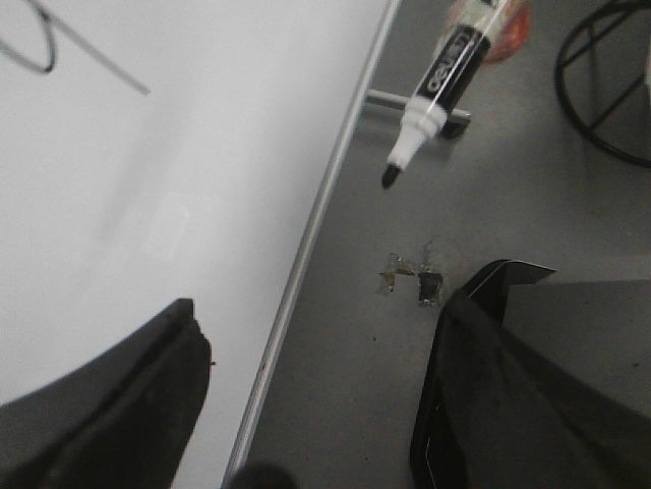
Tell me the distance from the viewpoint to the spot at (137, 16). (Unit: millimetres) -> Approximately 310 millimetres
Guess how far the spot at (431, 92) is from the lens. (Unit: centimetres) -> Approximately 17.5 centimetres
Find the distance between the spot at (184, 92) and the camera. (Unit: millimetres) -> Approximately 340 millimetres
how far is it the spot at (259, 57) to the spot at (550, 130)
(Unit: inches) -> Approximately 40.2 inches
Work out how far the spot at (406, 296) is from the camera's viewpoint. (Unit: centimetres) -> Approximately 111.1 centimetres
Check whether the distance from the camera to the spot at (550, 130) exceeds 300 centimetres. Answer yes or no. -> No
